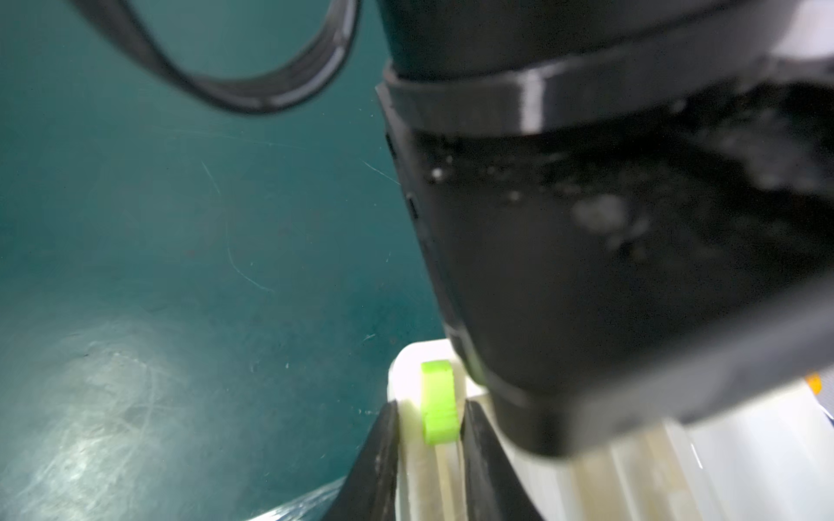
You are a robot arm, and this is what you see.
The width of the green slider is 0.5 inches.
